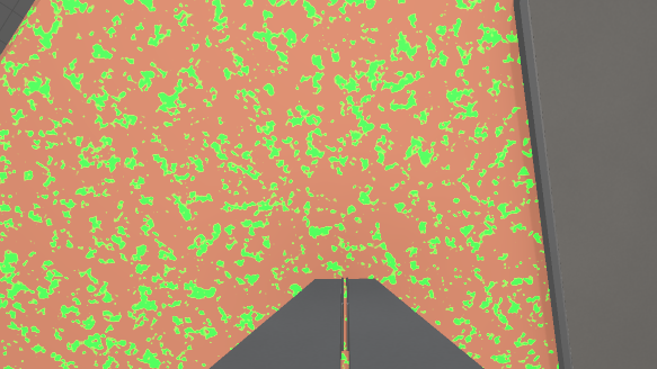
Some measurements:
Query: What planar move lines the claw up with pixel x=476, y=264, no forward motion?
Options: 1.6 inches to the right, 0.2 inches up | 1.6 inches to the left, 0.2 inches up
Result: 1.6 inches to the right, 0.2 inches up
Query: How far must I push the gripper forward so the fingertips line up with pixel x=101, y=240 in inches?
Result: 0.2 inches
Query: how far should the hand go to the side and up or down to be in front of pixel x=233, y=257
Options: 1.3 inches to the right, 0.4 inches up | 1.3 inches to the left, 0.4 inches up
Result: 1.3 inches to the left, 0.4 inches up
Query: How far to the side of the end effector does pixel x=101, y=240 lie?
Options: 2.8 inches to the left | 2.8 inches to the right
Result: 2.8 inches to the left
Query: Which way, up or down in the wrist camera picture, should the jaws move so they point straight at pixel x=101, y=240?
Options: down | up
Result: up
